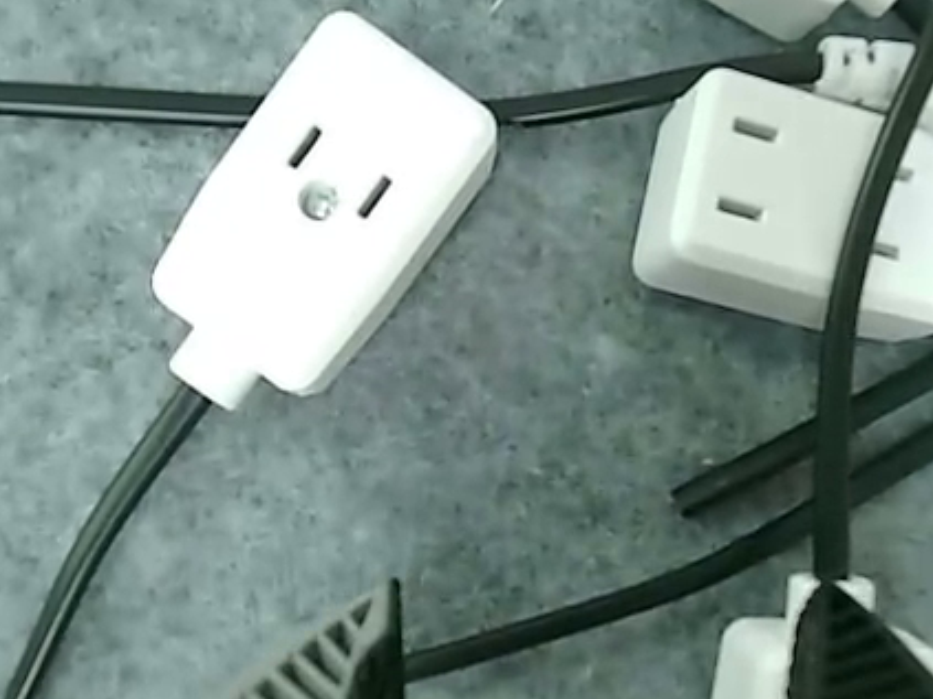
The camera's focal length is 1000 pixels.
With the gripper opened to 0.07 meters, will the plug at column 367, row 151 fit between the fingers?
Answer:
Yes
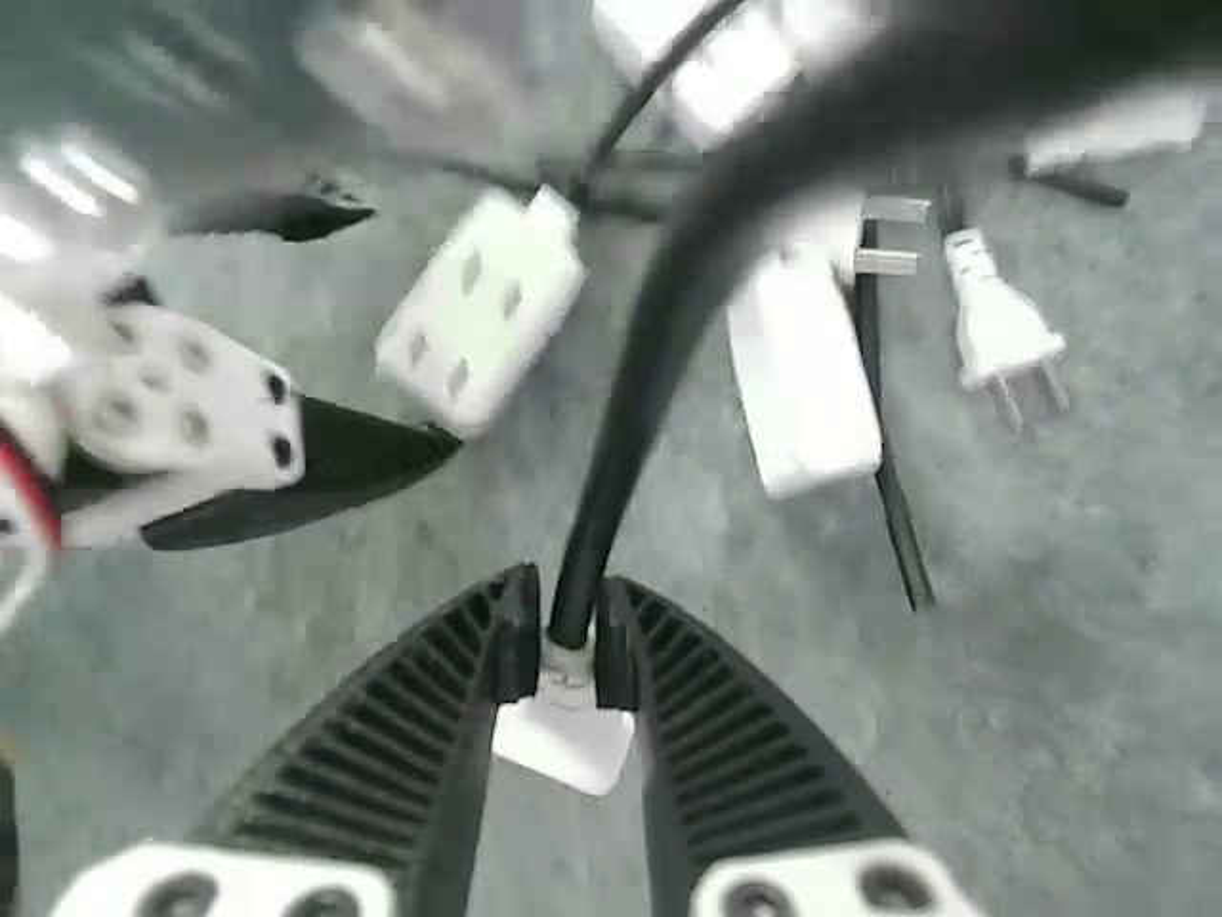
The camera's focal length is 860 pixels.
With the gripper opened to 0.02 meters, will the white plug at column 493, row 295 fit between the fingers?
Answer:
No
